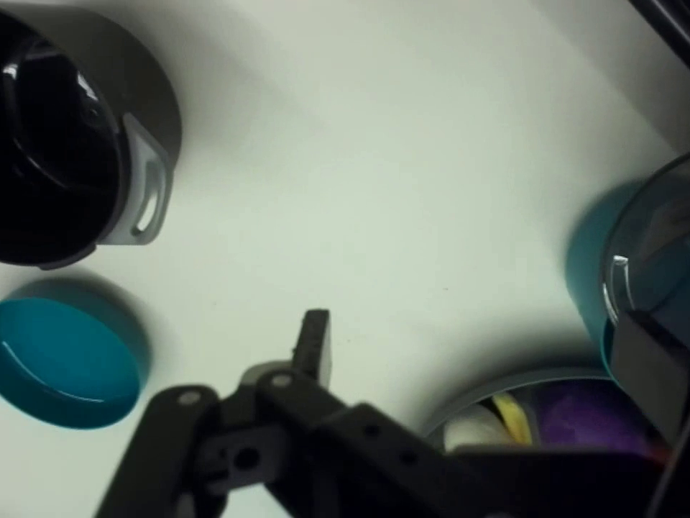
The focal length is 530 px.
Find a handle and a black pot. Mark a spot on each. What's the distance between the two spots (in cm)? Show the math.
Handle: pixel (137, 229), depth ~ 24.7 cm
Black pot: pixel (44, 114), depth ~ 29.7 cm
Gap in the image plane ~ 10.0 cm
Depth gap = 29.7 - 24.7 = 5.0 cm
Distance = sqrt(gap in the image plane**2 + depth gap**2) = sqrt(10.0**2 + 5.0**2) = 11.2 cm
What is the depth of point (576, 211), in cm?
31.9
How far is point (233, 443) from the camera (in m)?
0.112
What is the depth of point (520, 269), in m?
0.339
